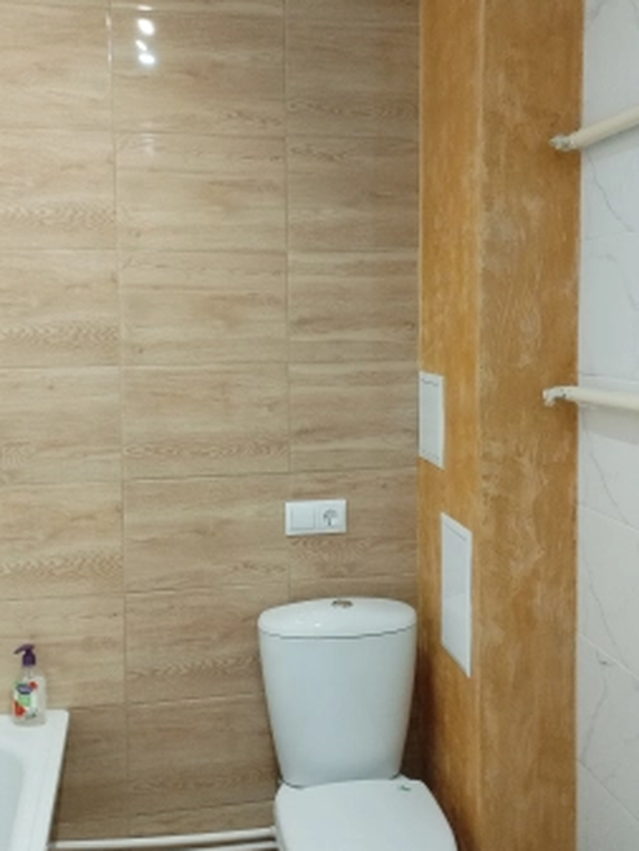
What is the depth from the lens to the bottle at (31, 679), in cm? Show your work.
Opposite edges: (29, 643), (29, 724)
Actual span parallel to the image plane ≈ 18.6 cm
Span in pixels = 724 − 643 = 81 px
Focal length ≈ 890 px
Depth = focal length × actual span ÷ span in pixels = 890 × 18.6 ÷ 81 = 204.4 cm
